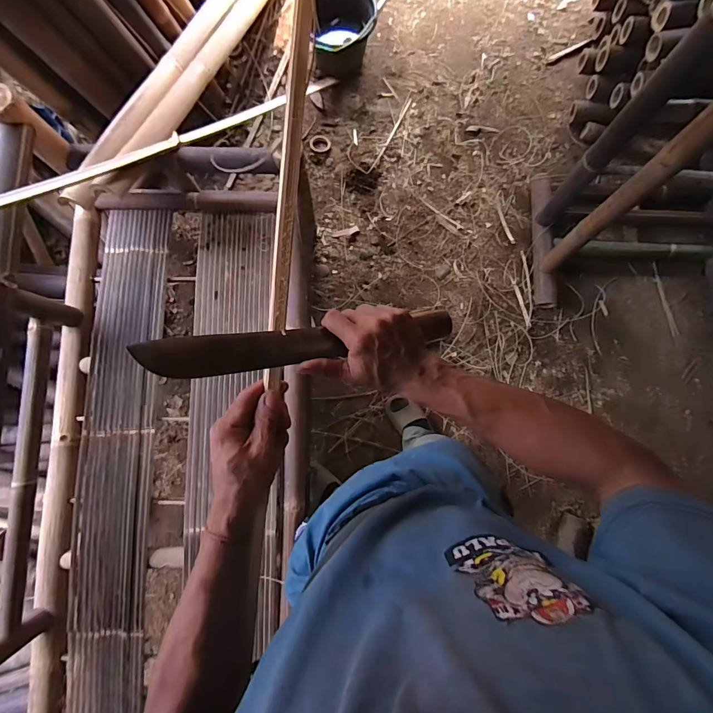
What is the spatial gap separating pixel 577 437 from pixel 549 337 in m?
1.202

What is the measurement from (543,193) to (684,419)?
912mm

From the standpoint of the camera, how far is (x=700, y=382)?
1.427 metres

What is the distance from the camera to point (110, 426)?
1.071m

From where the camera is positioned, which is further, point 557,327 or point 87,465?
point 557,327

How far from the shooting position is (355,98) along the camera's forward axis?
5.071 ft

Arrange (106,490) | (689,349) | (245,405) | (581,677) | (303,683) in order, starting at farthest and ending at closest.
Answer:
(689,349), (106,490), (245,405), (303,683), (581,677)

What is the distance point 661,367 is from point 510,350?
52.9cm

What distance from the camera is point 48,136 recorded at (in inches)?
39.10

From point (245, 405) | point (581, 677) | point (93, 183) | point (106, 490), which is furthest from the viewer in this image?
point (106, 490)

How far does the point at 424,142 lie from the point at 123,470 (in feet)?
4.988

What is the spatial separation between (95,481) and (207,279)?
623mm

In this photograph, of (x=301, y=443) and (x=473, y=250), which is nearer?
(x=301, y=443)

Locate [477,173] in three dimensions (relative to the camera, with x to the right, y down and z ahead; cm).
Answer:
(46.6, -70.7, 151.3)

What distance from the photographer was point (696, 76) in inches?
31.42

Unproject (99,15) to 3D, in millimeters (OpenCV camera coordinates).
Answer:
(-690, -914, 1054)

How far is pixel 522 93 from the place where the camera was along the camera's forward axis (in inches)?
60.29

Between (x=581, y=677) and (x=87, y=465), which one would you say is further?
(x=87, y=465)

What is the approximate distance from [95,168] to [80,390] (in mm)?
574

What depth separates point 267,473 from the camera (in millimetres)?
391

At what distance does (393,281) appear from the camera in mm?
1480

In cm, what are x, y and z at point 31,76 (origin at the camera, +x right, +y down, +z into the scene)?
(-88.3, -76.0, 106.7)

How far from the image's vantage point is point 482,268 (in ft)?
4.814
